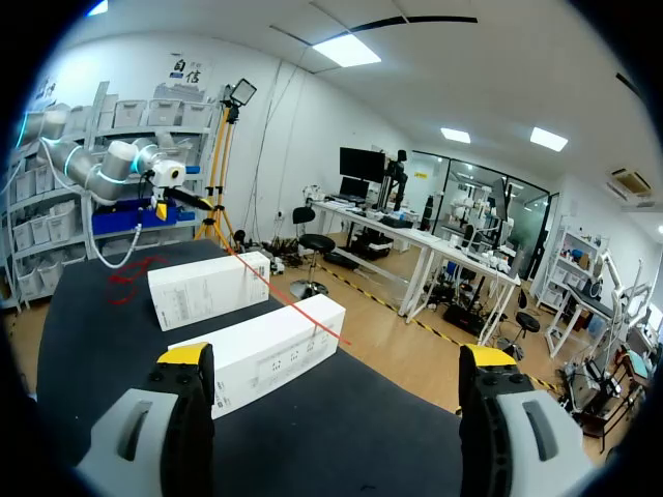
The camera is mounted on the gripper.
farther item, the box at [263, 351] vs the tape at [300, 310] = the tape
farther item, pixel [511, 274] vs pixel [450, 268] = pixel [450, 268]
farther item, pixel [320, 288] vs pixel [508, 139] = pixel [508, 139]
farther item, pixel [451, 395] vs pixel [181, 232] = pixel [181, 232]
